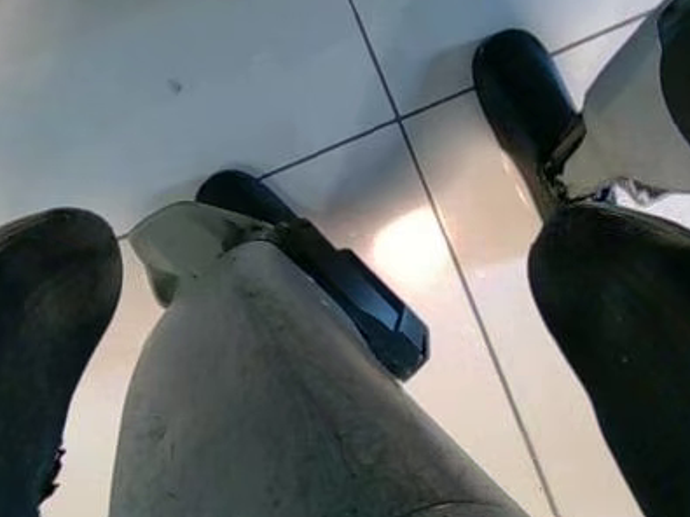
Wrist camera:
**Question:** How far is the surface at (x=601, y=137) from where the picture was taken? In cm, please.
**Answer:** roughly 41.6 centimeters

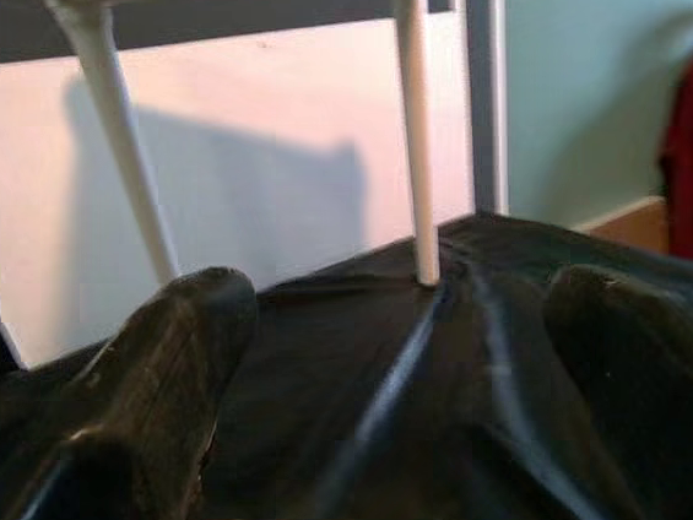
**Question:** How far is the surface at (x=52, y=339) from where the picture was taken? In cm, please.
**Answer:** roughly 67.8 centimeters

